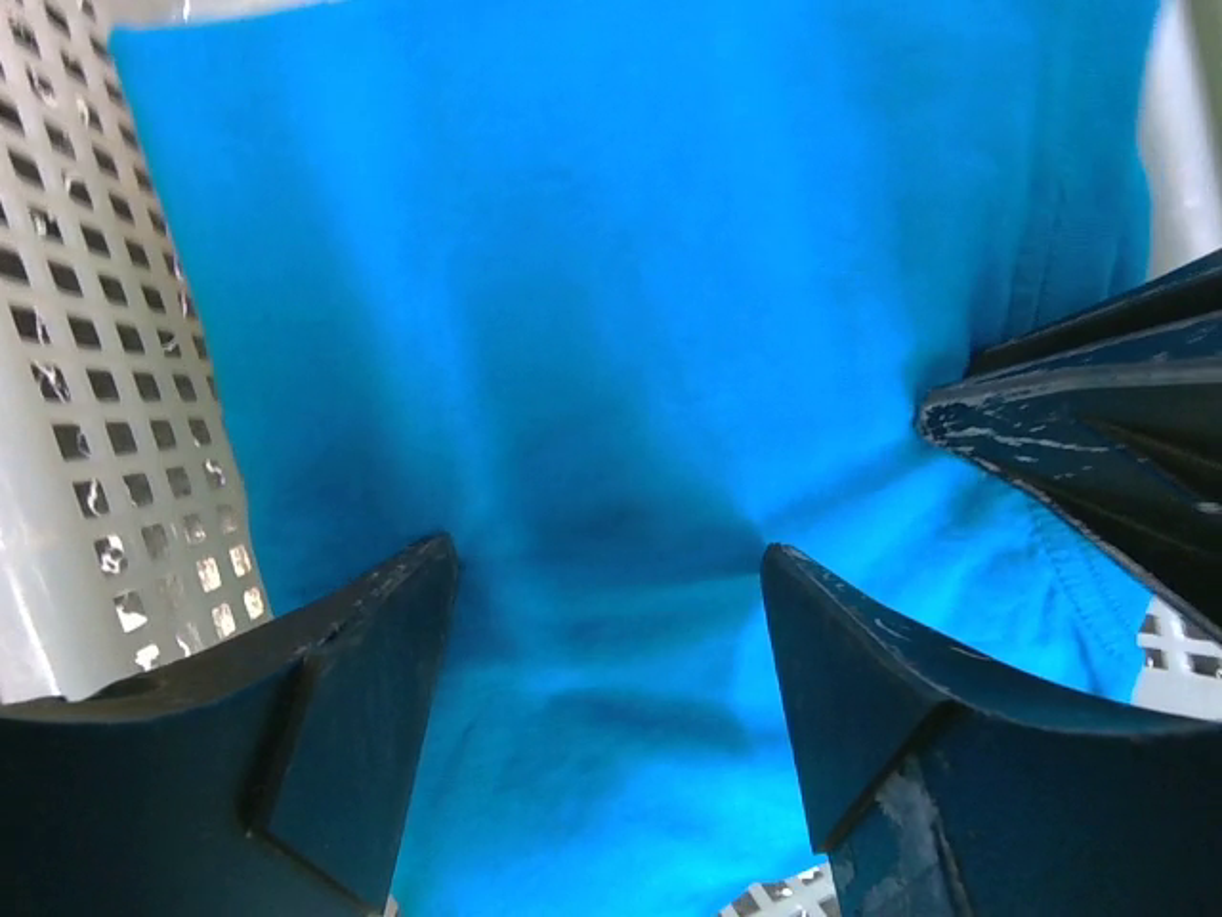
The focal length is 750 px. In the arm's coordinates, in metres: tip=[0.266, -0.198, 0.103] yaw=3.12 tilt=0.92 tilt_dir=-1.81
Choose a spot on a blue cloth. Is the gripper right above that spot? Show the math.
Blue cloth: at (592, 287)
Going straight down, the gripper lands at: (603, 561)
Offset right in the image ≈ -0.005 m
Offset up in the image ≈ 0.054 m
Image right, in the arm's axes = (cos(yaw), sin(yaw)) = (cos(3.12), sin(3.12)) = (-1.000, 0.022)
Image up, in the arm's axes = (-sin(yaw), cos(yaw)) = (-0.022, -1.000)
Move = offset right × image right + offset up × image up = -0.005 × (-1.000, 0.022) + 0.054 × (-0.022, -1.000) = (0.004, -0.054) m
Target = tip + move = (0.266, -0.198) + (0.004, -0.054) = (0.270, -0.252) m
Length of the move = √(0.004² + (-0.054)²) = 0.054 m
Lined up (within 0.02 m)? 0.054 ≥ 0.02, so no
